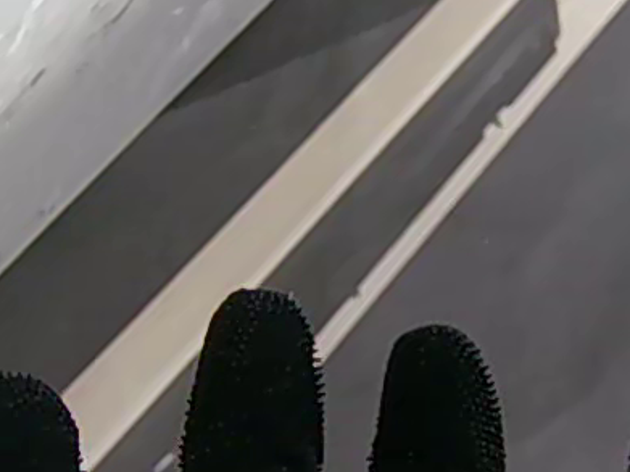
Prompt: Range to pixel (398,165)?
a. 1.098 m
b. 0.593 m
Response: b

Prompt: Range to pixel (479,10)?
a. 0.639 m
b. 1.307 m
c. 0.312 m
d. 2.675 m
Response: a

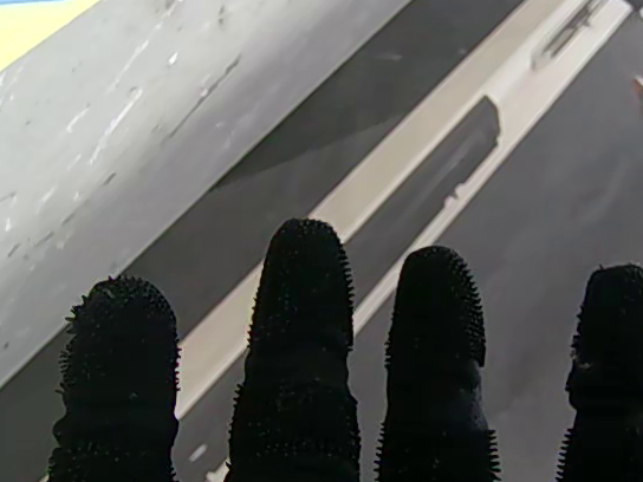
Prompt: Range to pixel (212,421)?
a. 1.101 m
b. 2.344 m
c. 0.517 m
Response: c

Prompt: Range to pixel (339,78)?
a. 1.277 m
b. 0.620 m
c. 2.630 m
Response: b

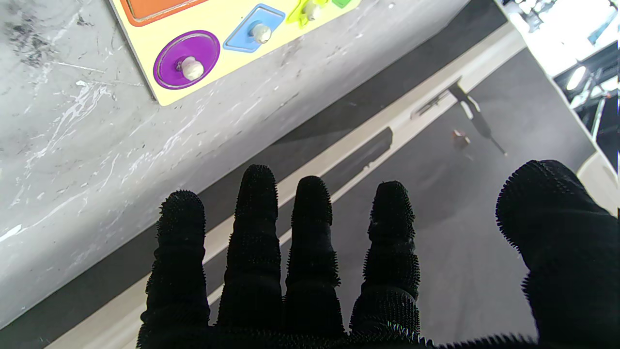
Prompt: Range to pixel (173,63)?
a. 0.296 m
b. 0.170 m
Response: b

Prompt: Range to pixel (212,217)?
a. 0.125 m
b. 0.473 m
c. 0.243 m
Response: b

